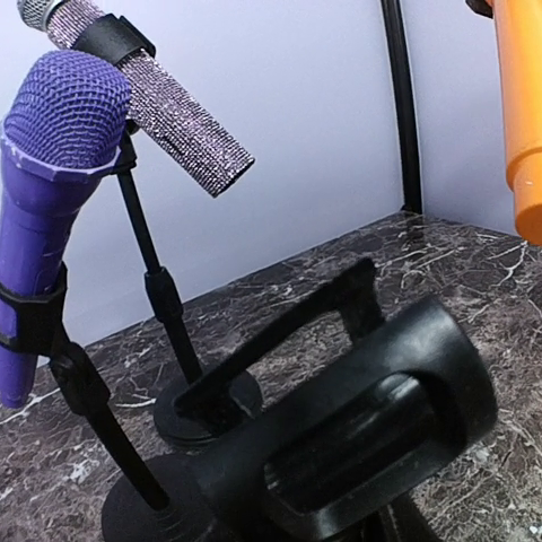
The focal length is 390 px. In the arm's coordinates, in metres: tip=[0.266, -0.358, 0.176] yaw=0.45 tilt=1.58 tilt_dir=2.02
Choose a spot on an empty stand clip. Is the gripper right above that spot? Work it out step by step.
Empty stand clip: at (351, 434)
Spot straight below the gripper: below the picture
Offset right in the picture ≈ 0.010 m
Offset up in the picture ≈ -0.020 m (measured parallel to the ground, though from here the point appears above the landing spot)
Picture right, in the arm's axes = (cos(yaw), sin(yaw)) = (cos(0.45), sin(0.45)) = (0.900, 0.435)
Picture up, in the arm's axes = (-sin(yaw), cos(yaw)) = (-0.435, 0.900)
Move = offset right · picture right + offset up · picture up = 0.010 · (0.900, 0.435) + (-0.020) · (-0.435, 0.900) = (0.018, -0.014) m
Target = tip + move = (0.266, -0.358) + (0.018, -0.014) = (0.284, -0.372) m
Distance to move = √(0.018² + (-0.014)²) = 0.023 m
Lined up (within 0.02 m)? 0.023 ≥ 0.02, so no
